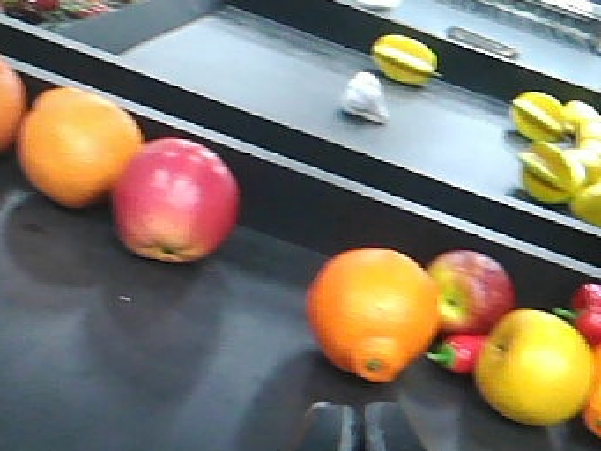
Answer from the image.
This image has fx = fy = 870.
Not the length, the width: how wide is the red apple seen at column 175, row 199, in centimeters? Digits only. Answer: 9.3
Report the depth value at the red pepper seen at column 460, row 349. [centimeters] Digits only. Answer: 67.8
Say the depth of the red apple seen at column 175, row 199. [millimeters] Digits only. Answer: 660
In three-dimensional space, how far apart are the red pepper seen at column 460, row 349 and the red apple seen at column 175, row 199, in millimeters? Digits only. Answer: 247
